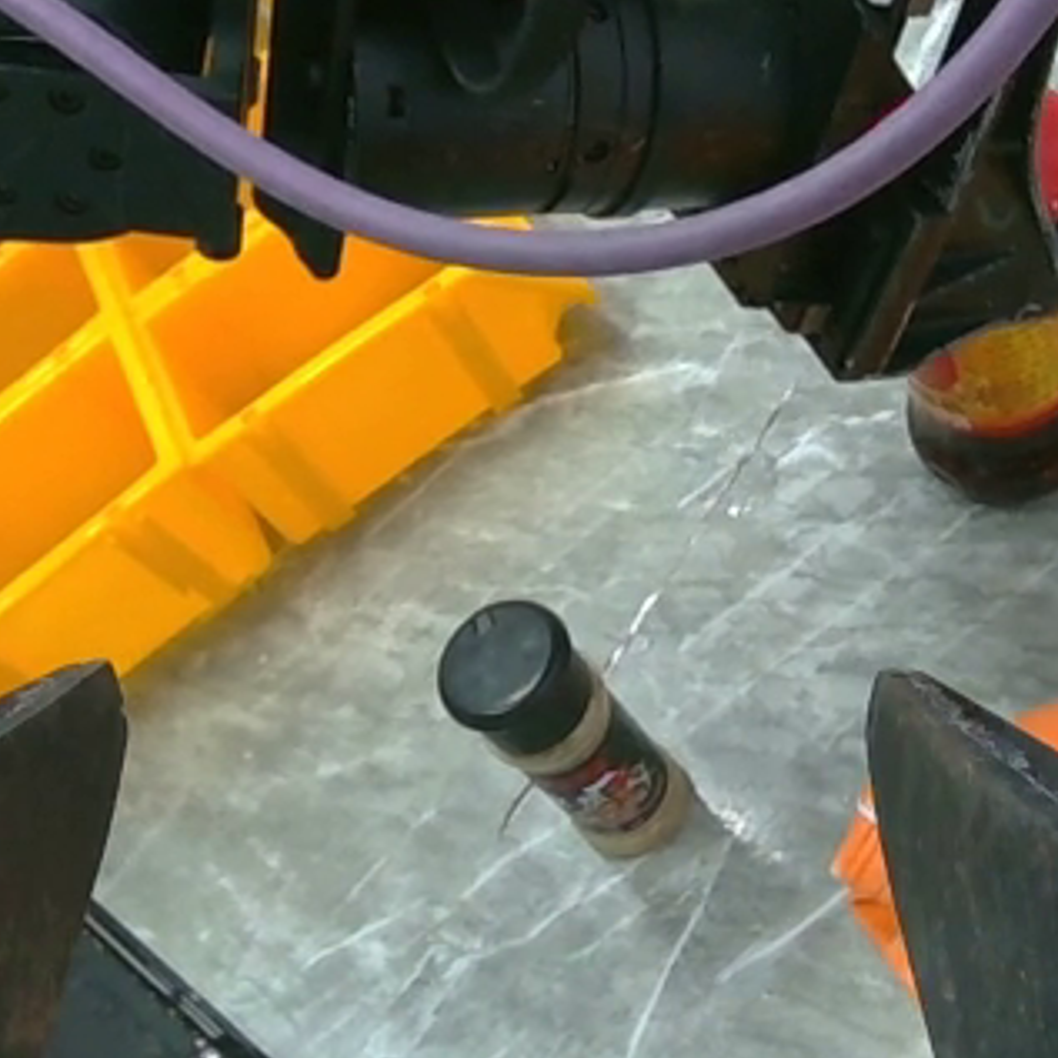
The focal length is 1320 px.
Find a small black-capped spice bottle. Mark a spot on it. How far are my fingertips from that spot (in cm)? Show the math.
Where the fingertips would meet: pixel (485, 701), depth ~ 14.9 cm
Small black-capped spice bottle: pixel (518, 685), depth ~ 36.1 cm
Ahead = object depth - fingertip depth = 36.1 - 14.9 = 21.2 cm
Right of the fingertips ~ 0.2 cm
Down from the fingertips ~ 2.2 cm
Total distance = sqrt(ahead**2 + right**2 + down**2) = sqrt(21.2**2 + 0.2**2 + 2.2**2) = 21.3 cm
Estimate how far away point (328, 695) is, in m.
0.532
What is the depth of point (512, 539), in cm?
53.5
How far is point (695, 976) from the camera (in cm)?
40.6
